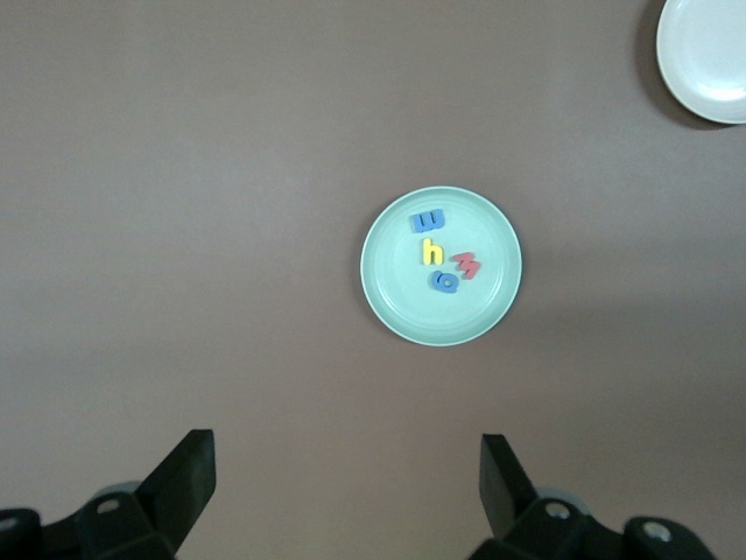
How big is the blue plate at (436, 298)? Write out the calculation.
True span ≈ 20.0 cm
Opposite edges: (384, 323), (498, 209)
Span in the image = √((498 − 384)² + (323 − 209)²) = 161 px
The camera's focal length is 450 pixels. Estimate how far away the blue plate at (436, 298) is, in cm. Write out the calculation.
Distance = focal length × true span / span in the image = 450 × 20.0 / 161 = 55.9 cm
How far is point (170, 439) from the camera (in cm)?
63.8
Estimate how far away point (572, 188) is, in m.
0.567
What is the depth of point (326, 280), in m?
0.596
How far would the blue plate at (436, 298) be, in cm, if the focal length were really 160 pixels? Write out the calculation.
Distance = focal length × true span / span in the image = 160 × 20.0 / 161 = 19.9 cm
